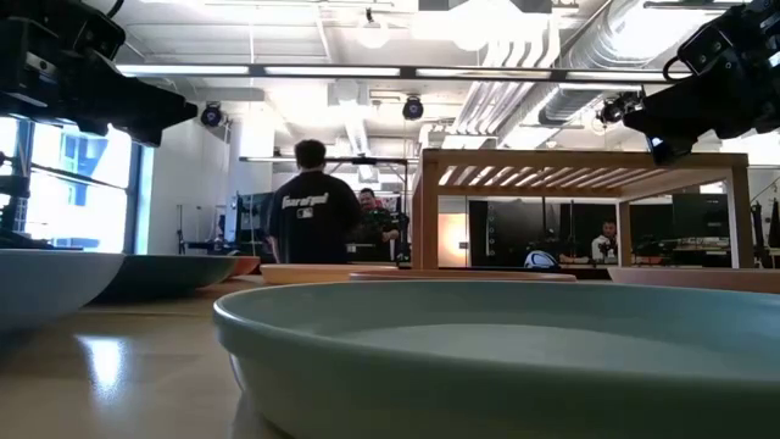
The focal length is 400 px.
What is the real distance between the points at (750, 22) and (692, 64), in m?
0.06
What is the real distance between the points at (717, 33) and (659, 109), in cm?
10.7
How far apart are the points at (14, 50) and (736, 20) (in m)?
0.59
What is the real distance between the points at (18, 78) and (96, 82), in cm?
6.4
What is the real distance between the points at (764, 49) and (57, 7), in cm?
63.0
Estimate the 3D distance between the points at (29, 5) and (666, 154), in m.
0.67
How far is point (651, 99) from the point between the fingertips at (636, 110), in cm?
1.6
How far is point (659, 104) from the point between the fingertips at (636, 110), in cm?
2.0
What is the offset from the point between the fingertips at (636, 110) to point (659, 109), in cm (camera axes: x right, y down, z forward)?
1.0, 0.4, -1.7
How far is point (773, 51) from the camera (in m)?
0.36
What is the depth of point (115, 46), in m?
0.40
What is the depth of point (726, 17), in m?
0.37
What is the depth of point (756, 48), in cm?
36.1
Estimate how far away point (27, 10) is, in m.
0.37
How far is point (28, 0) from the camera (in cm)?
36.9
